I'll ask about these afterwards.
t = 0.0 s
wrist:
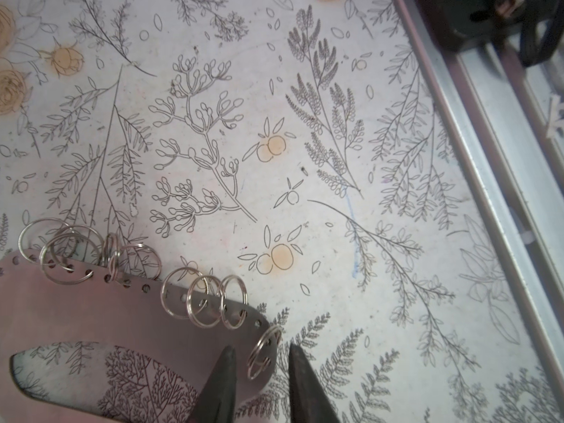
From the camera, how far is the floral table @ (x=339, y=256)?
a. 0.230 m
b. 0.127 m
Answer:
b
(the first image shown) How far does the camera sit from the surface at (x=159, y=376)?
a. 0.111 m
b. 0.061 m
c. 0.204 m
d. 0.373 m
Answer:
a
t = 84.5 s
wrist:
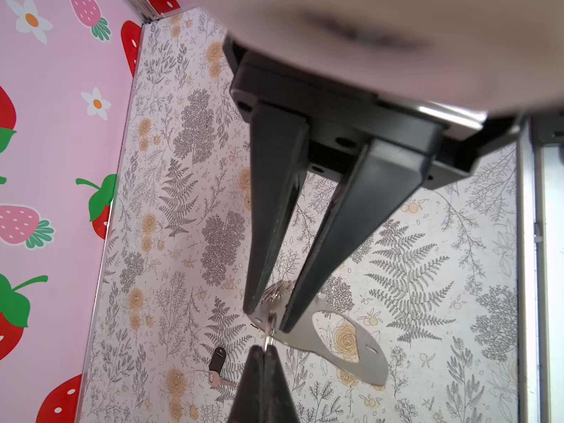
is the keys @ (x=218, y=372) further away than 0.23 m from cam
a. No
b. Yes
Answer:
b
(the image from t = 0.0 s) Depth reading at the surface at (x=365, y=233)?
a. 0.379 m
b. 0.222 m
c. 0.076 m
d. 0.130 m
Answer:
d
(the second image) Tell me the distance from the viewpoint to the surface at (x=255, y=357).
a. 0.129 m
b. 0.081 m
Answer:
b
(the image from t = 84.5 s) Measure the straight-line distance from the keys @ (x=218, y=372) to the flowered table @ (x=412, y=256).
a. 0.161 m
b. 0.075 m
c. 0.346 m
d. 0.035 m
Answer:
c
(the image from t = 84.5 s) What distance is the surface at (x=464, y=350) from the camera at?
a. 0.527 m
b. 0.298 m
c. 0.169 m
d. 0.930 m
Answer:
b
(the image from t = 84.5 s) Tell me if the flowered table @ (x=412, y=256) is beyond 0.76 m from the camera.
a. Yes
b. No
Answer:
b
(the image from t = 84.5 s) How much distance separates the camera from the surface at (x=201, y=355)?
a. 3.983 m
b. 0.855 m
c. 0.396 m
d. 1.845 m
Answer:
c
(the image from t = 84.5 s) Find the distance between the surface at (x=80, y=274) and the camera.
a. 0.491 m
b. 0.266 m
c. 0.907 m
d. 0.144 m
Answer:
a
